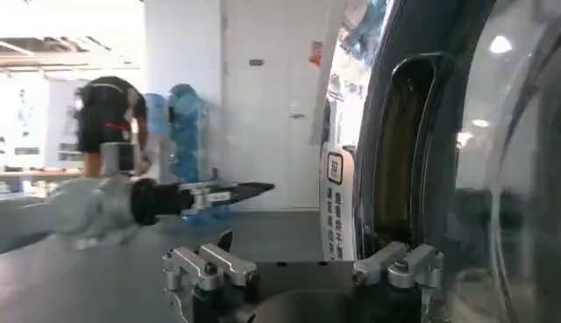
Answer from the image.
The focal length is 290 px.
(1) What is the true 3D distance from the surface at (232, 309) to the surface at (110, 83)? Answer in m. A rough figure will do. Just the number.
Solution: 1.86
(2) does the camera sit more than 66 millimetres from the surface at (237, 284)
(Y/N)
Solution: Y
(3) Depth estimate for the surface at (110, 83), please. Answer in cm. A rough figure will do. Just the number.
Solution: 163
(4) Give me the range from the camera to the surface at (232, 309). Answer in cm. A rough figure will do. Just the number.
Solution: 13
